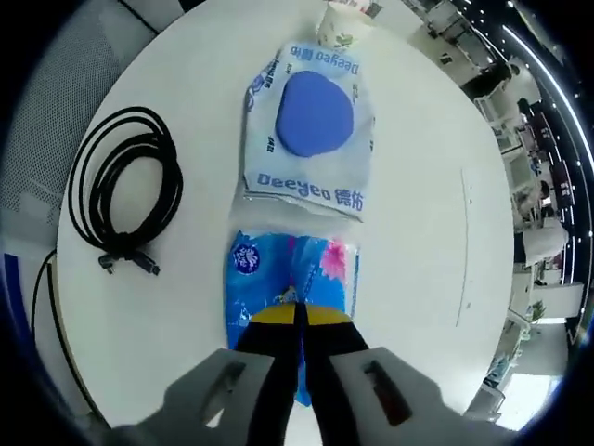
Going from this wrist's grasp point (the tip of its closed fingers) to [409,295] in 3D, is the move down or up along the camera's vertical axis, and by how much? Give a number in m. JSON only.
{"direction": "down", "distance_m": 0.034}

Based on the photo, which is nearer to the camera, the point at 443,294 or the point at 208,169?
the point at 208,169

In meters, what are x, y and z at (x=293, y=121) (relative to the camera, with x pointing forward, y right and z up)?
(0.161, -0.006, 0.088)

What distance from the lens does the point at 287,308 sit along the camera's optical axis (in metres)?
0.10

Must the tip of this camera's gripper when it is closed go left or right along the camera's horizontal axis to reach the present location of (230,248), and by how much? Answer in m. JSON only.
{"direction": "left", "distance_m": 0.064}

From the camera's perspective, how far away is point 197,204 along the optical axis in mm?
138

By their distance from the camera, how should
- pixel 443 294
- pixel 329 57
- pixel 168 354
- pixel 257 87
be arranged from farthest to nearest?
pixel 443 294, pixel 329 57, pixel 257 87, pixel 168 354

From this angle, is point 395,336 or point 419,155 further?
point 419,155

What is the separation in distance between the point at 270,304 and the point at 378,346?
13.7 cm

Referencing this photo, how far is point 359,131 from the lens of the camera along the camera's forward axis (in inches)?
7.05

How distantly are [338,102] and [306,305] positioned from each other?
0.621 ft

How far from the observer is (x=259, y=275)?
131 millimetres

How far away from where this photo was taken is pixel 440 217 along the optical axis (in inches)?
8.87

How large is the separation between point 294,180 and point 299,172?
1.3 centimetres

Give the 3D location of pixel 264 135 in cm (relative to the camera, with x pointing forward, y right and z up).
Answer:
(15.4, -3.0, 7.1)

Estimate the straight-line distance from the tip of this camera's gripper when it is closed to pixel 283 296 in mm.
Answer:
23

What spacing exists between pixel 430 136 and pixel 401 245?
20.4 cm

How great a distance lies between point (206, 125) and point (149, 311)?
16.8cm

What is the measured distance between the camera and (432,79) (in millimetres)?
323

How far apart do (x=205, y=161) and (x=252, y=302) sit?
0.12 m

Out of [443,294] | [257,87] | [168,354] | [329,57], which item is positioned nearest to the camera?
[168,354]

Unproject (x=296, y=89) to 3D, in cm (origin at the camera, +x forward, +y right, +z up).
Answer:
(16.7, -0.4, 13.1)

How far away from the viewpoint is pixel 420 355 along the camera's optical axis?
187 millimetres

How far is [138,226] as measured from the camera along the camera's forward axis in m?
0.12

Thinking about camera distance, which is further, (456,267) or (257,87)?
(456,267)

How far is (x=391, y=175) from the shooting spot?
203 millimetres

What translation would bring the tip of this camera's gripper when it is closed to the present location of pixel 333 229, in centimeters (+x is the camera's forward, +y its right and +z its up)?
(4.3, 1.8, 4.7)
